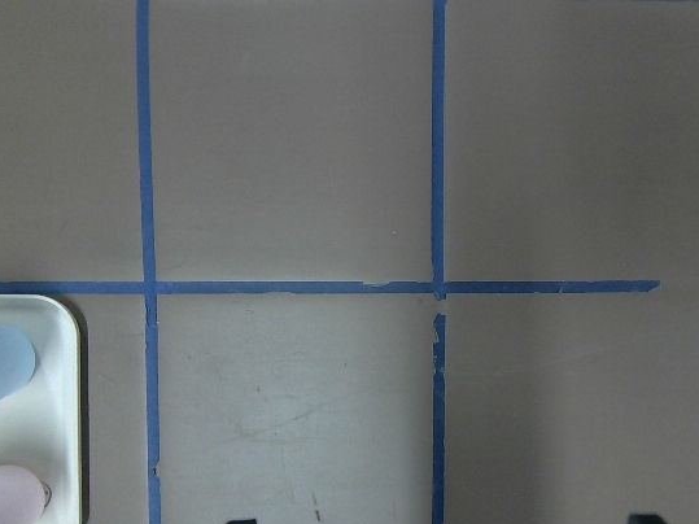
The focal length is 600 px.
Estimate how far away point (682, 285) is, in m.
0.503
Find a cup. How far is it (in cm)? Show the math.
Location: (4, 350)
Endpoints: (5, 326), (5, 396)
Size in pixels = 396 - 326 = 70 px
Actual size: about 5.7 cm
Distance from the camera = focal length * actual size / size in pixels = 600 * 5.7 / 70 = 48.9 cm
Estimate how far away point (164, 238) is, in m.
0.494
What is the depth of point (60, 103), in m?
0.485
